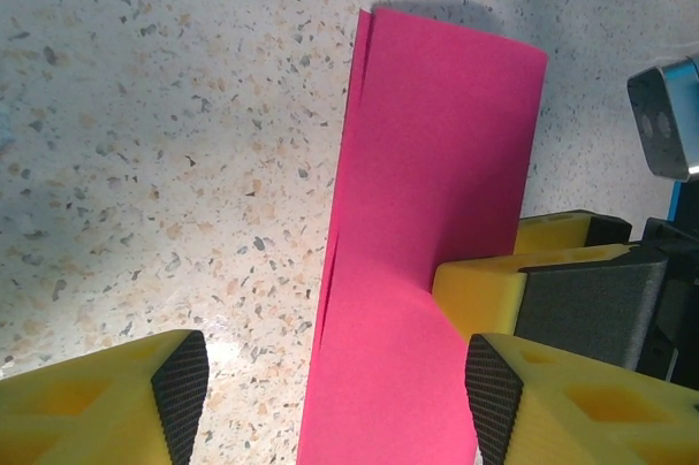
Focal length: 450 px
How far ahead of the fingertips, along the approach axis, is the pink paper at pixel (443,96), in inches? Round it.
Around 4 in

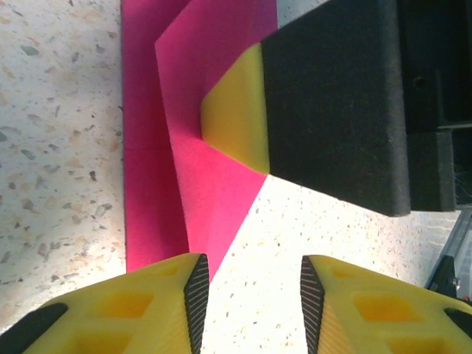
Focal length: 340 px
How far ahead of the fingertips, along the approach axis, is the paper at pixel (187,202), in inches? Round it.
Around 2 in

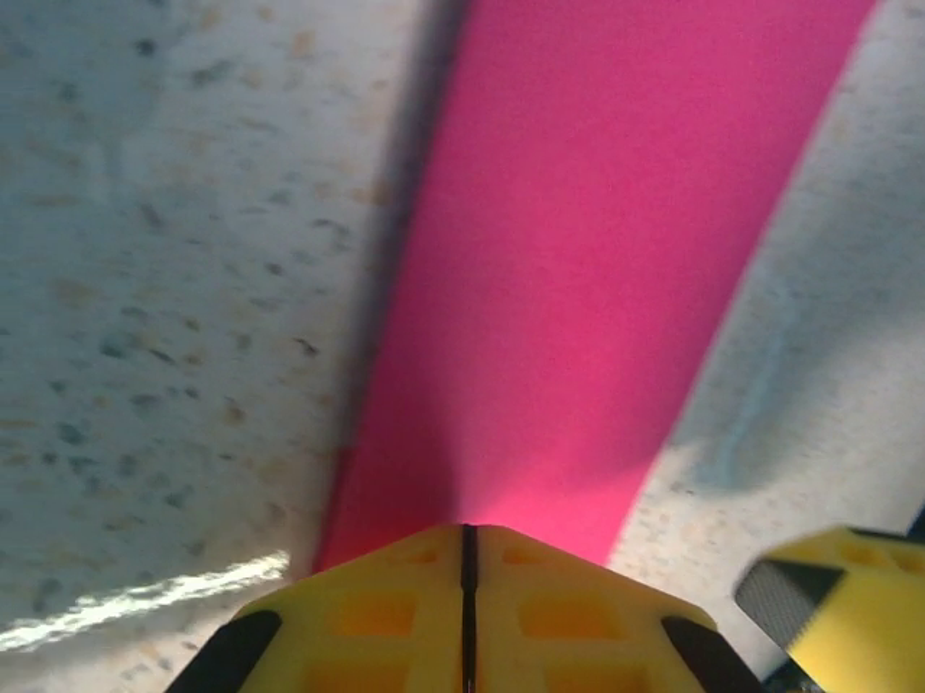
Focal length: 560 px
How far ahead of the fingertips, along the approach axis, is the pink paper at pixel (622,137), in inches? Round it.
Around 1 in

